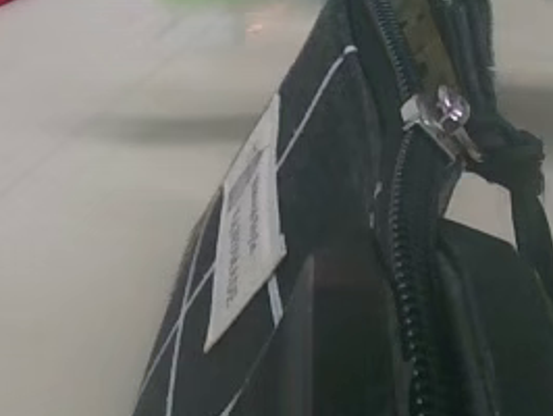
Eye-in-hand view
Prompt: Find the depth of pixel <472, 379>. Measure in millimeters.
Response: 64 mm

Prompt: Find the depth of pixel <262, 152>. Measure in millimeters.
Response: 178 mm

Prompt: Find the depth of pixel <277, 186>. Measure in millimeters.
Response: 159 mm

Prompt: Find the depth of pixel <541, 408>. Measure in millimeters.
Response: 62 mm

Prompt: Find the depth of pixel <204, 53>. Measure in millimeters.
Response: 447 mm

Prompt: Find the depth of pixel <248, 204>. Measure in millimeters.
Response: 175 mm

